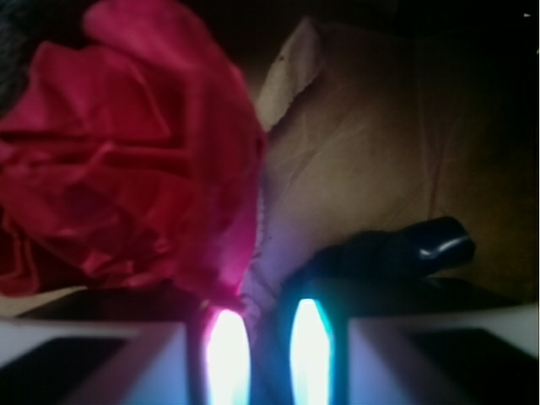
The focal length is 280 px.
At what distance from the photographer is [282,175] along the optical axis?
0.068 metres

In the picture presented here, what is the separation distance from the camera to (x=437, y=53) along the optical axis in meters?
0.065

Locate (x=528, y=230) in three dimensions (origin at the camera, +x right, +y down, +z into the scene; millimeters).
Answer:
(69, 6, 64)

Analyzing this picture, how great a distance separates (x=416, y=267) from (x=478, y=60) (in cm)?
5.2

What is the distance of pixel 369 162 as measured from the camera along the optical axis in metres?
0.070

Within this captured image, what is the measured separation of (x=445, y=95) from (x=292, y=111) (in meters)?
0.039

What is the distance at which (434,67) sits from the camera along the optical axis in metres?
0.066

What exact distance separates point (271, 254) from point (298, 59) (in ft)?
0.156

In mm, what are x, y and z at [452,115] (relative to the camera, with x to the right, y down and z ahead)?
(49, -23, 66)

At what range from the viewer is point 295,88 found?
6.7 centimetres

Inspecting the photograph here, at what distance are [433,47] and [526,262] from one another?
0.197 ft

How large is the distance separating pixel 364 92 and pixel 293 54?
20mm

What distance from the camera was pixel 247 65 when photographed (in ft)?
0.222

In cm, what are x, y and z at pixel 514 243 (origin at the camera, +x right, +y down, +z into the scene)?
(6.6, 0.9, 6.5)

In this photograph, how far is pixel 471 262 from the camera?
69mm

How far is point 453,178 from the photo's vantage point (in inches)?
2.67

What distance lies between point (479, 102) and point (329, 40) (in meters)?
0.040

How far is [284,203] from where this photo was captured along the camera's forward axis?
0.225ft
